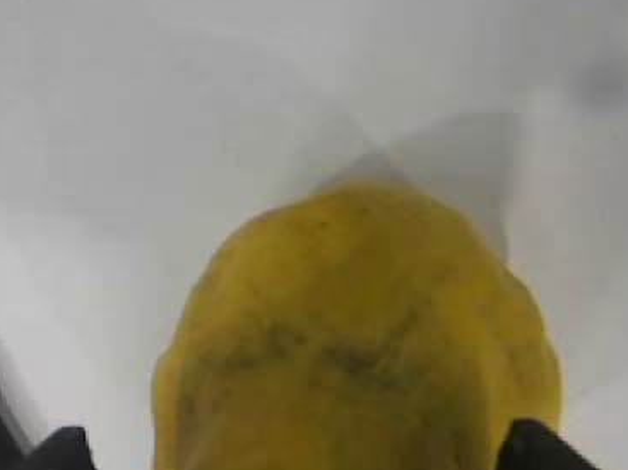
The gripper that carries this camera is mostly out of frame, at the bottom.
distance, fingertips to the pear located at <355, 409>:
1.4 cm
